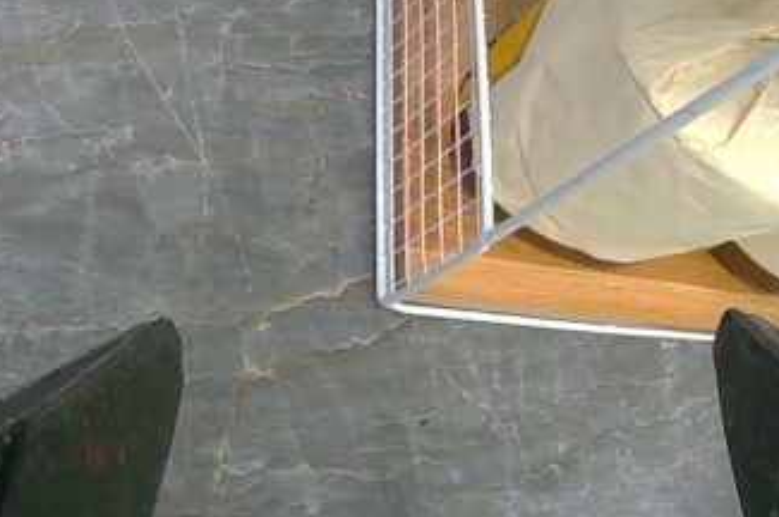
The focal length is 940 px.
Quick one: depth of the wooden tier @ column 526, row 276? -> Around 38.7 cm
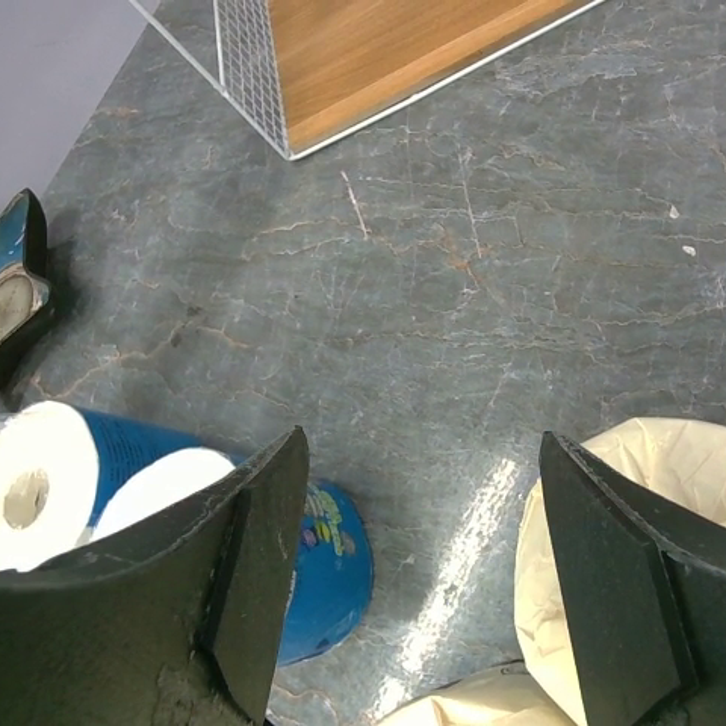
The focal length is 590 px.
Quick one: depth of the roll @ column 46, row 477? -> Around 32.7 cm
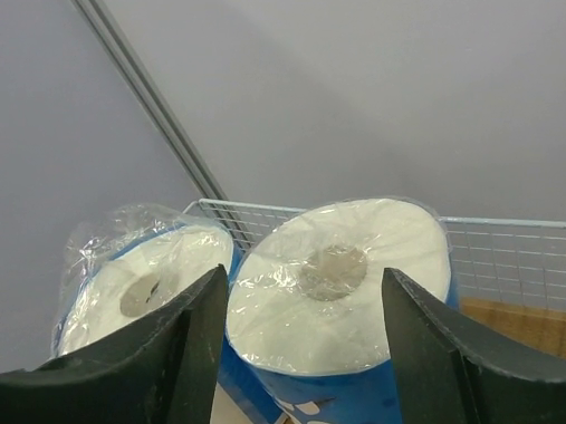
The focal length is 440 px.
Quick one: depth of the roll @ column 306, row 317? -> Around 18.5 cm
